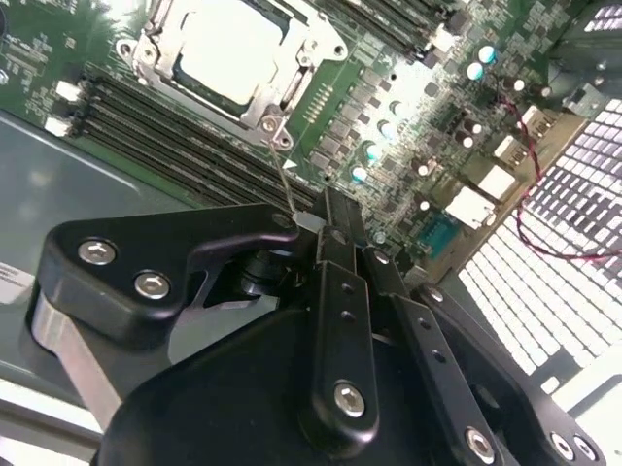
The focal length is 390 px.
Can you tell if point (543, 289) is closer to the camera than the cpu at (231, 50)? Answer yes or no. Yes
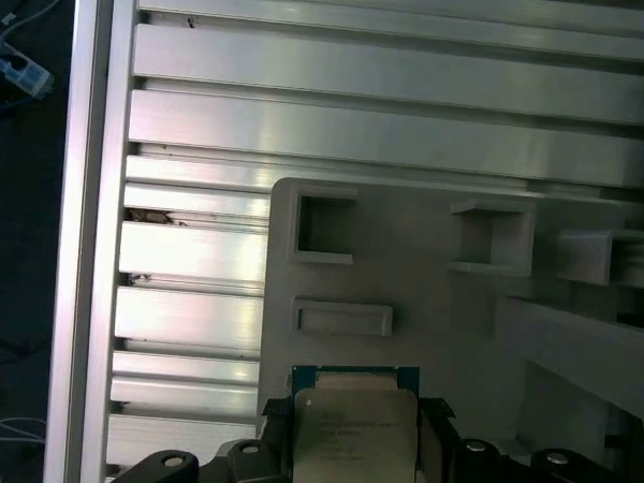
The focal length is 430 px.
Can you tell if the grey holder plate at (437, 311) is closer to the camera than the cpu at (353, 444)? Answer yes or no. No
